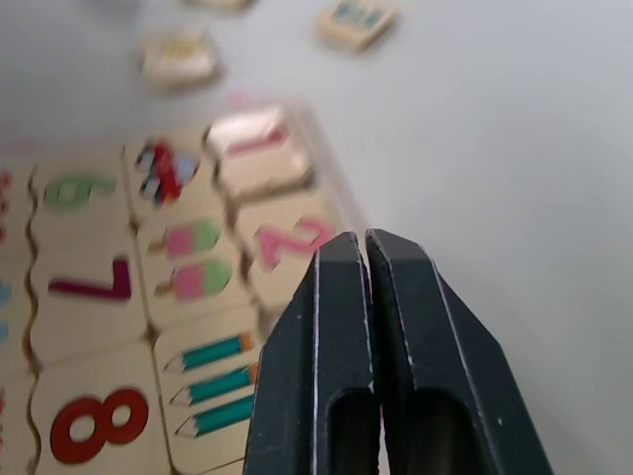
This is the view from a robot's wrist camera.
Prompt: Depth-wise, the point at column 354, row 73 or the point at column 222, row 314: which comes first?
Response: the point at column 222, row 314

Prompt: Could you work out the distance between the point at column 354, row 73 and the point at column 222, row 314?
Response: 0.113 m

Prompt: From the camera's point of view, is the point at column 128, row 262 or the point at column 431, row 324 farther away?
Response: the point at column 128, row 262

Prompt: Can you tell how far the point at column 403, row 337 is from the camera?
Response: 0.065 m

Prompt: Which is at a greater distance from the camera, the point at column 143, row 473 or the point at column 321, row 301?
Response: the point at column 143, row 473

Prompt: How far is it from the point at column 403, row 337 over to the point at column 431, row 324?
Response: 0.005 m

Prompt: How far does the point at column 143, row 473 sit from the point at column 321, row 301?
Response: 0.065 m

